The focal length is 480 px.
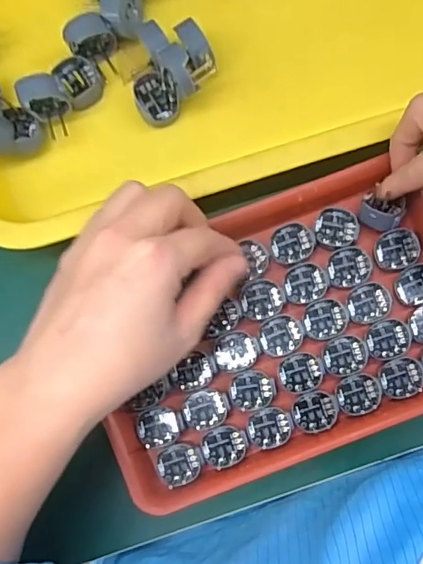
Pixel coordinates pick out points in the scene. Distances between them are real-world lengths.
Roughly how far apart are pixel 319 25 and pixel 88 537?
0.37 meters

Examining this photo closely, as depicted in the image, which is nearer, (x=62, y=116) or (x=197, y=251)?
(x=197, y=251)

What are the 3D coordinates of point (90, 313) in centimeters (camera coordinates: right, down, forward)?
(-5.2, 1.7, 22.9)

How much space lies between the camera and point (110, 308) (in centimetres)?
22.7

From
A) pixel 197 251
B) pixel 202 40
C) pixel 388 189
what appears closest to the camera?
pixel 197 251

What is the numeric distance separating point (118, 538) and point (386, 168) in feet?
0.95

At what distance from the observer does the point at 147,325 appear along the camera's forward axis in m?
0.23

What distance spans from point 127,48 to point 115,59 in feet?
0.04

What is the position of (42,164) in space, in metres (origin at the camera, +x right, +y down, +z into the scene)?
(-0.101, -0.067, 0.344)

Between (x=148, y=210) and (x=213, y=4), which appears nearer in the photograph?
(x=148, y=210)

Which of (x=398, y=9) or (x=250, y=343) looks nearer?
(x=250, y=343)

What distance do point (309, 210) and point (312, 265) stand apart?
0.04m

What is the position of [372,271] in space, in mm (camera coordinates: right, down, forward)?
(103, -5, 299)

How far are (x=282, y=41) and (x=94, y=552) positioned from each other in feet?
1.17

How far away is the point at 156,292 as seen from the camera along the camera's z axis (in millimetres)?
229

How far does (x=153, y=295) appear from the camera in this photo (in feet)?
0.75

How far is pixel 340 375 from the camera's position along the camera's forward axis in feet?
0.95

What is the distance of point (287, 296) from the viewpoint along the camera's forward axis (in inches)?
11.98

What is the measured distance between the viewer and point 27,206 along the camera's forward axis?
34.2cm

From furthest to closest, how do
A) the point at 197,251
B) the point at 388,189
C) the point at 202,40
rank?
the point at 202,40 > the point at 388,189 > the point at 197,251

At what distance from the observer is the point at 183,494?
0.28 meters

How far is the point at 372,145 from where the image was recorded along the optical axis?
29.2 centimetres

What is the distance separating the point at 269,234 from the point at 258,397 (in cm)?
10.4
